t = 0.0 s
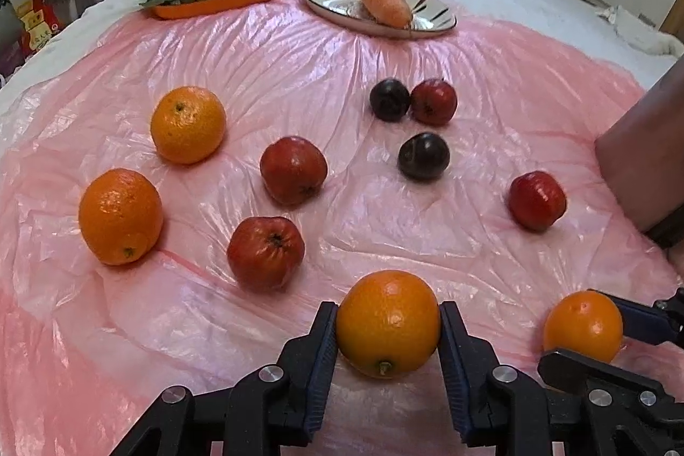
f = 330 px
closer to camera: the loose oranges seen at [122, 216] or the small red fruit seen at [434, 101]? The loose oranges.
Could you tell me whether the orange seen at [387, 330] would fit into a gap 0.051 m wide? Yes.
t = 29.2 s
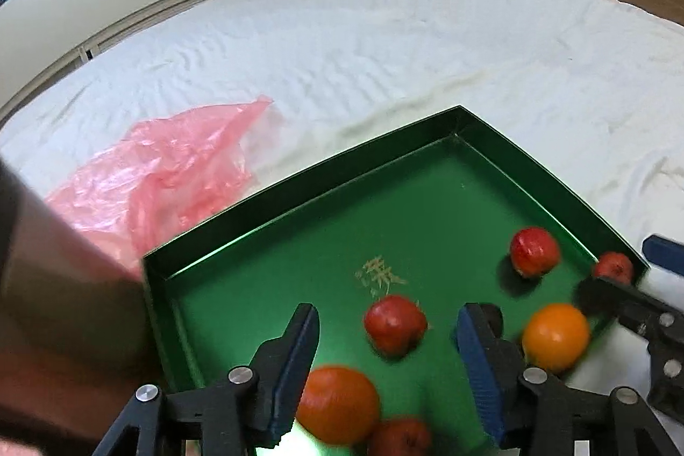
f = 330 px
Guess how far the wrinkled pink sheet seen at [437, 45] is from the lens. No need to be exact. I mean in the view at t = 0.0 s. 0.29 m.
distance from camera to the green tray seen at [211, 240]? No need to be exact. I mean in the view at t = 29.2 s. 0.22 m.
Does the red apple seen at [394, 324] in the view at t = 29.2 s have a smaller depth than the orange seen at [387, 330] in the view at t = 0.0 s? No.
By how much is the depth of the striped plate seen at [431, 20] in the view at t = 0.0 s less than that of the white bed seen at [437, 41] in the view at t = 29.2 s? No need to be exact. 0.08 m.
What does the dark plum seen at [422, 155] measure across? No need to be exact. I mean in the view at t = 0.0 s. 0.03 m.
